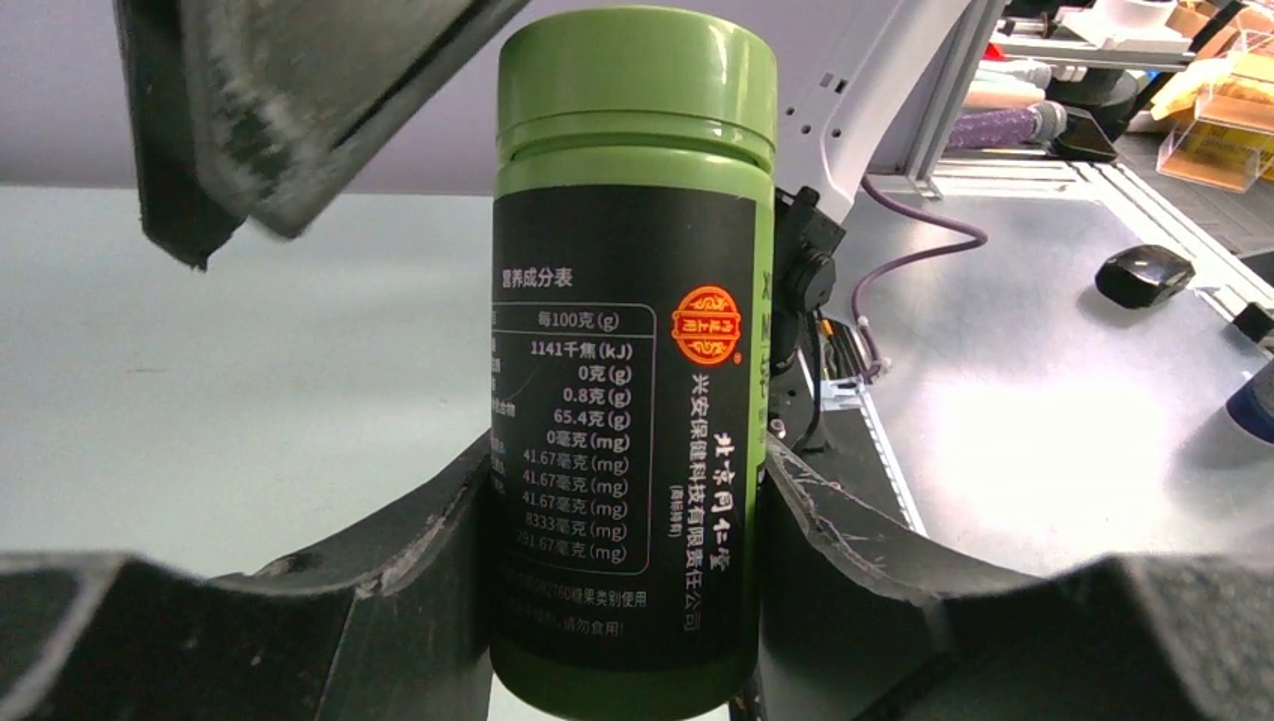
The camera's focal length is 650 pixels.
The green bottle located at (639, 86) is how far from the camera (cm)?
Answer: About 9.3 centimeters.
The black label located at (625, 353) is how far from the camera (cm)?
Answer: About 9.5 centimeters.
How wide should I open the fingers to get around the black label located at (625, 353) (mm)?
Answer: About 43 millimeters.
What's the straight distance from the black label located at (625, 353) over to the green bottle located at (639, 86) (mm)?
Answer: About 39 millimeters.
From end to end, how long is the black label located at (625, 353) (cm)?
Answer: About 7.3 centimeters.
